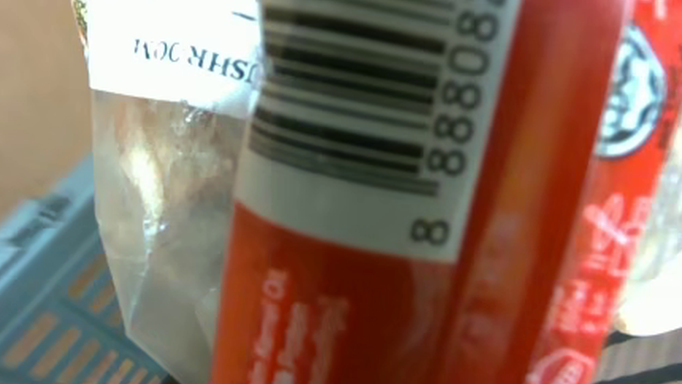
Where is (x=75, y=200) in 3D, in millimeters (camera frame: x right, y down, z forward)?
(-114, 4, 218)

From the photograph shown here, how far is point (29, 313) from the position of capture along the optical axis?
221 mm

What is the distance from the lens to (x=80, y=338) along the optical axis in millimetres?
259

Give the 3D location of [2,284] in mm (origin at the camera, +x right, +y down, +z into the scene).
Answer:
(-137, 37, 204)

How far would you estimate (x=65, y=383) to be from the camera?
0.265 metres

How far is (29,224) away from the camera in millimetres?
209

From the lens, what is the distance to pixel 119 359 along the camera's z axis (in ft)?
0.971

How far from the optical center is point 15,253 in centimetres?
20.6

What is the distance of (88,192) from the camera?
22.1 cm

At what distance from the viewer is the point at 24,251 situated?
0.681 ft

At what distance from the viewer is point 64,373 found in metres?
0.261
